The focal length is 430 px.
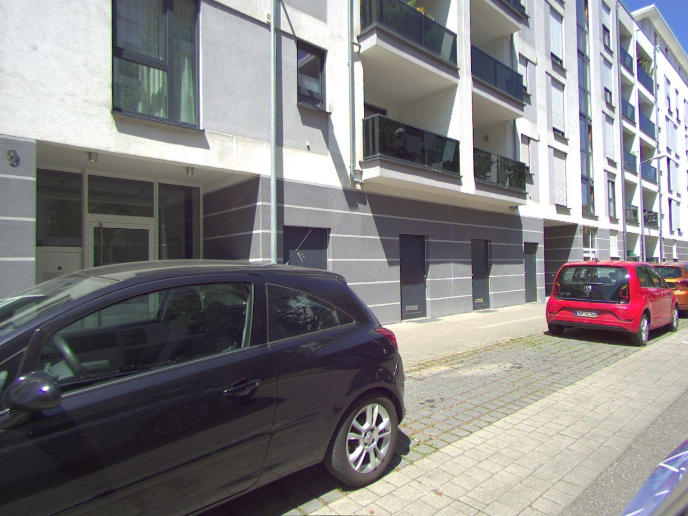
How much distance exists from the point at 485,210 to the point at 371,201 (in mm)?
5190

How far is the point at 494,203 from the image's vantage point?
13715mm

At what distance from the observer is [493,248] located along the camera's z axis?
13.6m

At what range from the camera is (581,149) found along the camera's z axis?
62.1 feet

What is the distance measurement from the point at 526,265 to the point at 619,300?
7.44 m

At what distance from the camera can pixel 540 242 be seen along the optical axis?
1603 cm

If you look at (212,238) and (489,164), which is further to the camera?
(489,164)

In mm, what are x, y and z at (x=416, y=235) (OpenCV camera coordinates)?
(1873, -570, 11205)

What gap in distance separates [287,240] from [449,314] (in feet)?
18.3

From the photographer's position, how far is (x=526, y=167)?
15868 mm

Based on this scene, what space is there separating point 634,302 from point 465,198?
5.73 metres

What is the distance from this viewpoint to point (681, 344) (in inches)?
306

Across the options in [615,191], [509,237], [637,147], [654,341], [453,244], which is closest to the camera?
[654,341]

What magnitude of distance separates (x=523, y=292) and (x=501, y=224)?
8.43 ft

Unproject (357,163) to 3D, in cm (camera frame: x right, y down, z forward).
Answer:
(30, -205, 964)

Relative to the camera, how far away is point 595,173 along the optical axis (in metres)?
20.6

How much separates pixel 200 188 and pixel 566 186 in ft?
49.4

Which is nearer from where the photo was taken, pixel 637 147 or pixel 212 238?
pixel 212 238

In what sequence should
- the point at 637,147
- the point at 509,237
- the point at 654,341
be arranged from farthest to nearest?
the point at 637,147 → the point at 509,237 → the point at 654,341

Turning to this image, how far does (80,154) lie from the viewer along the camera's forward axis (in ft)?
23.6

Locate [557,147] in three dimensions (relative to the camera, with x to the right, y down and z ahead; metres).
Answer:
(8.58, -4.31, 17.46)

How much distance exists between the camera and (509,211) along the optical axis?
14.4 m

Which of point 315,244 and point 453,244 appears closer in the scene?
point 315,244
